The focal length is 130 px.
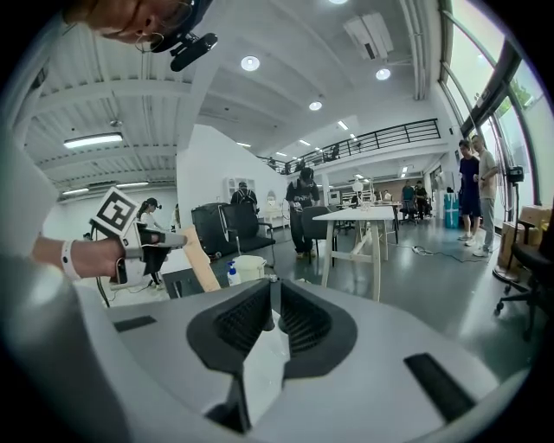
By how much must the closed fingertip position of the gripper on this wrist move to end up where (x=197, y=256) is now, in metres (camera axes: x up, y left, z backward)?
(-0.037, 0.179, -0.166)

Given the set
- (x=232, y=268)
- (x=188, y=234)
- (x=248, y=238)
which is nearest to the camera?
(x=188, y=234)

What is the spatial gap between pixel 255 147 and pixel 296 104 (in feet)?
12.704

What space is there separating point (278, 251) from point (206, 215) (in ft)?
4.884

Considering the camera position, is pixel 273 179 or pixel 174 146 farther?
pixel 273 179

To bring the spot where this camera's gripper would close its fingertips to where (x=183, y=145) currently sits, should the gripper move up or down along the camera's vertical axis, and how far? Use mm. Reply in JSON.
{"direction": "up", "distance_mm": 1520}

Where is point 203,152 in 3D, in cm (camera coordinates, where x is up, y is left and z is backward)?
(168.7, 188.9, -290.3)

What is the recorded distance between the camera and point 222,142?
11.098 ft

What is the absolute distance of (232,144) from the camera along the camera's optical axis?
3.625 meters

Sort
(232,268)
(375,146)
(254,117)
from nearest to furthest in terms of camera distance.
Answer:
(232,268), (375,146), (254,117)

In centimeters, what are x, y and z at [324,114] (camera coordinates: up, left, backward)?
(466.3, -211.5, -478.4)

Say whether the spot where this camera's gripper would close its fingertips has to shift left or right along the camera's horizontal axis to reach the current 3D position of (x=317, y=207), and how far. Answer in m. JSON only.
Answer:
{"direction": "right", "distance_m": 0.465}

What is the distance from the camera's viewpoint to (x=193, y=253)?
26.8 cm

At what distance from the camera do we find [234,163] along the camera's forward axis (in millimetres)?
3625

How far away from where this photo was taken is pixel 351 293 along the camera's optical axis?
1002 mm

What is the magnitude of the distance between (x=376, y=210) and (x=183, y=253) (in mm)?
1945

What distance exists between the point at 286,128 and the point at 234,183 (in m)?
4.961

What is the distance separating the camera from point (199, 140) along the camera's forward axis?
9.235 ft

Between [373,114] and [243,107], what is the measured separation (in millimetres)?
5486

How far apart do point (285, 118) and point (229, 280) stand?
7568 millimetres

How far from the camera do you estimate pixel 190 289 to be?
1090mm

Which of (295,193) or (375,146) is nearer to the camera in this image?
(295,193)

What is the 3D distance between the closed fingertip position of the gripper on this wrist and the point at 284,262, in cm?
191.4

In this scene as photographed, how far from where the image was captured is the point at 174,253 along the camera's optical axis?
1180 millimetres

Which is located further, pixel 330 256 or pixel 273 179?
pixel 273 179

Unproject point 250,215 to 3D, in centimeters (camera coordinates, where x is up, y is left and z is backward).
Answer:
(3.3, 40.5, -196.1)

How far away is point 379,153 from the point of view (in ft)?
12.253
